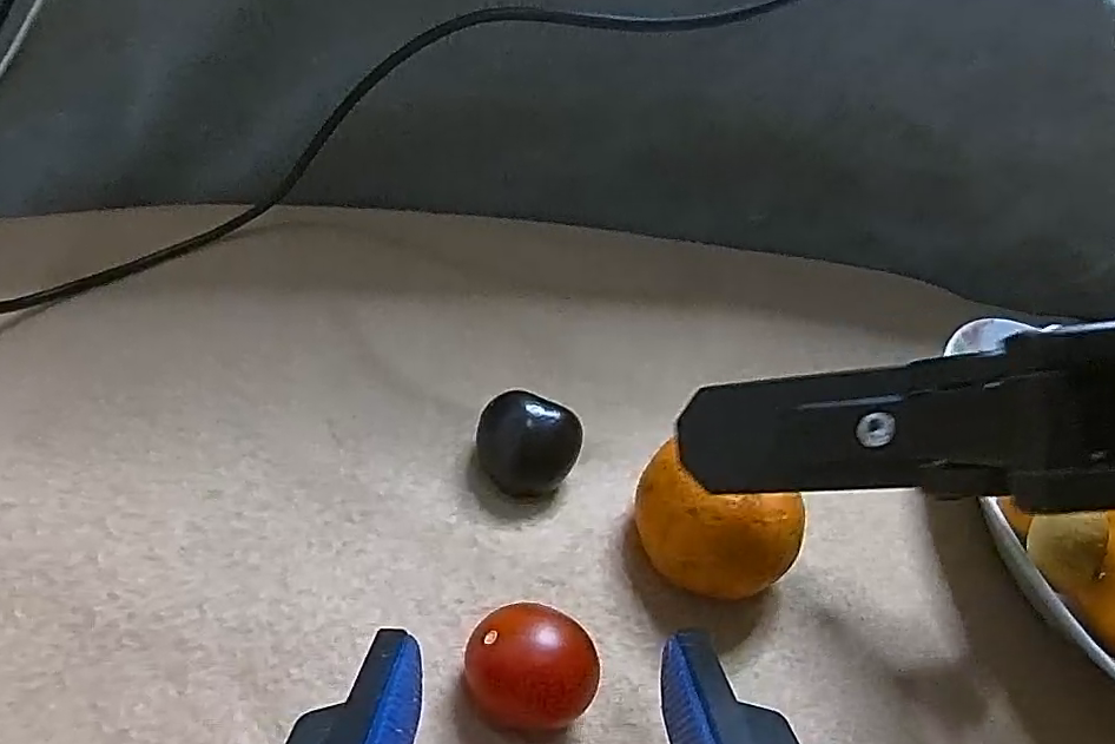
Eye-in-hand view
I need the red cherry tomato at (530, 666) at the mandarin. Do I move it left or right in the picture? Right
Toward the dark round fruit at (527, 442): must the mandarin shift left or right in the frame? Left
Say whether the red cherry tomato at (530, 666) appears up or down from the mandarin in the image. Down
Is the dark round fruit at (527, 442) less than 1 centimeter wide from edge to edge? No
